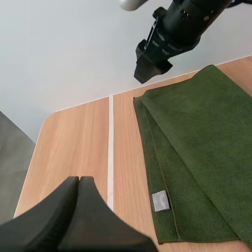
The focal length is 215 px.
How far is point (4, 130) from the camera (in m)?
2.033
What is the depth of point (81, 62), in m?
0.516
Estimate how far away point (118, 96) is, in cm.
57.6
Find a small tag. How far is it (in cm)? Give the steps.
Pixel: (160, 199)
Edges: (158, 191), (162, 211)
Size in pixels = √((162 - 158)² + (211 - 191)²) = 20 px
Actual size ≈ 3.2 cm
Depth = focal length · actual size / size in pixels = 215 · 3.2 / 20 = 34.4 cm
